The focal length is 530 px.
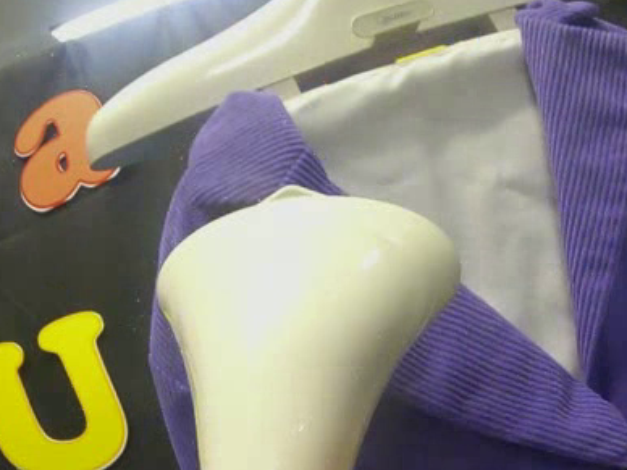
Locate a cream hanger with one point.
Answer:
(345,15)

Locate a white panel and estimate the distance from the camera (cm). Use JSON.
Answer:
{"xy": [448, 170], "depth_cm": 25.3}

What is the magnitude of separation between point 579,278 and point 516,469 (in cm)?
10.1

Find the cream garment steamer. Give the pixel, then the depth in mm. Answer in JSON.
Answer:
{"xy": [293, 349], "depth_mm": 131}

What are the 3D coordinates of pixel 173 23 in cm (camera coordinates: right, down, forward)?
(-26.0, -47.9, 93.3)

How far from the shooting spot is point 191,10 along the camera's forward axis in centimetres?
94.1

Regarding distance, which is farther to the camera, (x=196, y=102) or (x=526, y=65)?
(x=196, y=102)

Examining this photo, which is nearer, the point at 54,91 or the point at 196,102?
the point at 196,102

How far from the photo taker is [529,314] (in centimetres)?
23.2

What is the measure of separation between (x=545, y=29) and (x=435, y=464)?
24.9cm

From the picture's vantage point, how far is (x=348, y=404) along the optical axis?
130 mm

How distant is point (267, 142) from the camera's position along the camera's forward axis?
0.790 ft

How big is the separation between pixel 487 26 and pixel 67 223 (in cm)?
77.6

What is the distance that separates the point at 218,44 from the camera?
0.291 metres

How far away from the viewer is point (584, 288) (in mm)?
216

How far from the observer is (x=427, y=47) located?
0.904ft

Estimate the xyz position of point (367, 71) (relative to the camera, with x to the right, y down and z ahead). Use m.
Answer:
(0.030, -0.100, 0.269)

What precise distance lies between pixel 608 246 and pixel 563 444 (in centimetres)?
10.0

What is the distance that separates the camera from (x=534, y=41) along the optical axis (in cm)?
24.2
